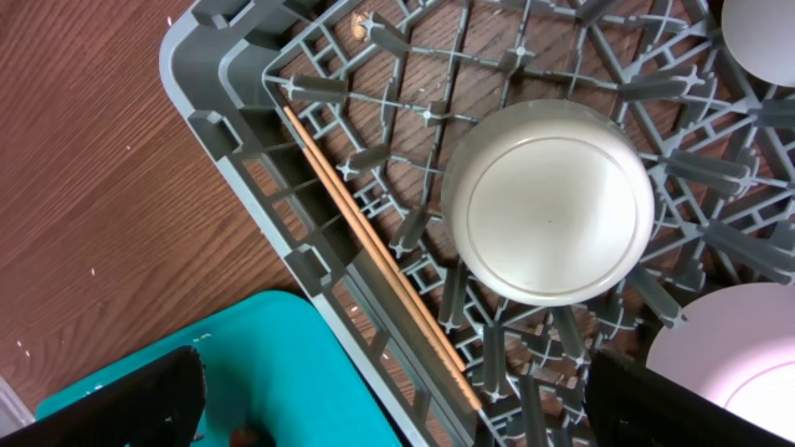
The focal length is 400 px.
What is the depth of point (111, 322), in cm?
42.1
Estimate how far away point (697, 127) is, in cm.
24.4
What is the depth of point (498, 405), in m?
0.328
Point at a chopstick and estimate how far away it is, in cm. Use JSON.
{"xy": [336, 186], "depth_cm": 30.2}
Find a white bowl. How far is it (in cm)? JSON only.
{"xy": [548, 199], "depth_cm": 19.8}
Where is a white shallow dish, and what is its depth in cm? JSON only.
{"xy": [724, 355], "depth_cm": 20.7}
